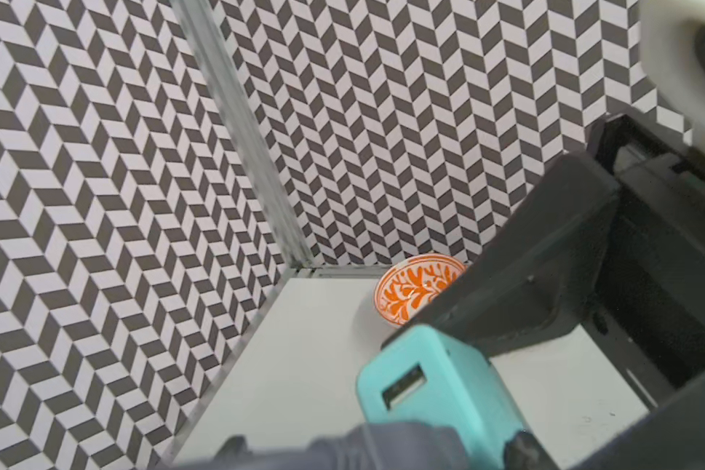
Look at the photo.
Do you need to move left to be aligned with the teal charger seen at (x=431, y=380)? No
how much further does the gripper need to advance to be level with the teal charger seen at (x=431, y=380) 0.017 m
